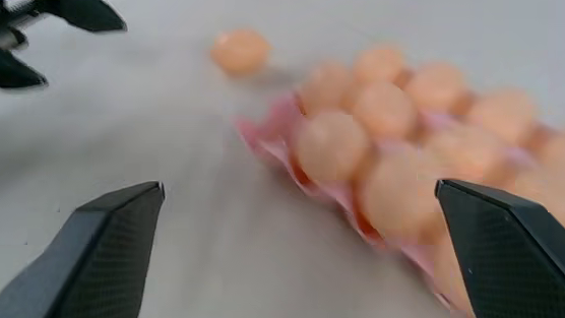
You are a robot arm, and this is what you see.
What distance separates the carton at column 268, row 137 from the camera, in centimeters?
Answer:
Around 24.7 cm.
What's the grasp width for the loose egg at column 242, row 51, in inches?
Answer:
Around 2.0 in, I'd say.
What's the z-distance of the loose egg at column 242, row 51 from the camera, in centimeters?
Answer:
32.3 cm, roughly.
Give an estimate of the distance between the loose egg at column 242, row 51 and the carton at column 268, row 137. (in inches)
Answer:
Just about 4.3 in.
